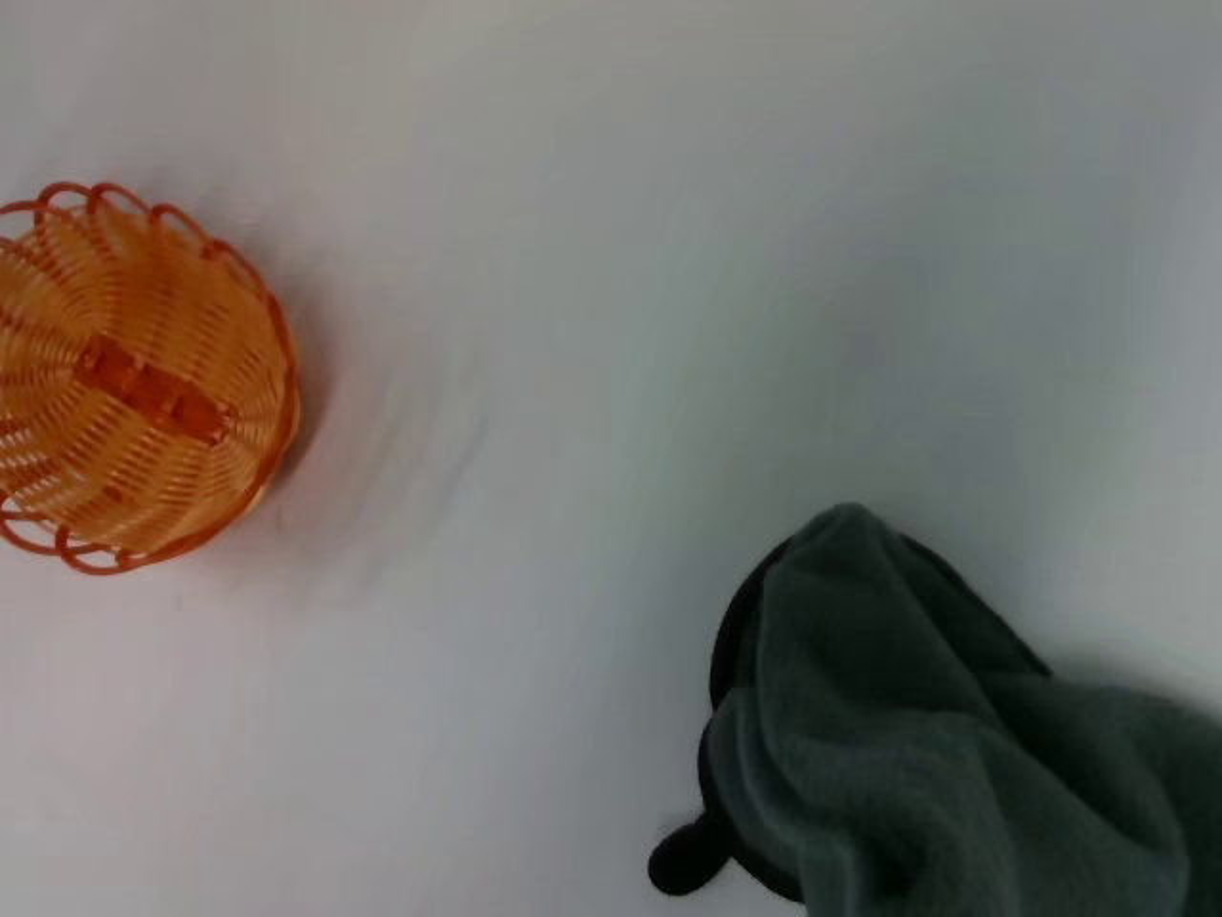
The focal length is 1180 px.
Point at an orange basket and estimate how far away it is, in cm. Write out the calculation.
Location: (149, 409)
Endpoints: (149, 207), (149, 562)
Apparent size = 562 - 207 = 355 px
Real size: about 12.8 cm
Distance = focal length * real size / apparent size = 1180 * 12.8 / 355 = 42.5 cm
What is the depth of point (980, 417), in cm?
37.4
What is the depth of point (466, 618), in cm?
40.4
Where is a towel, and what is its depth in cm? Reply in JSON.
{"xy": [902, 765], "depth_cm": 30.9}
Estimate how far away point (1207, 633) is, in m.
0.360
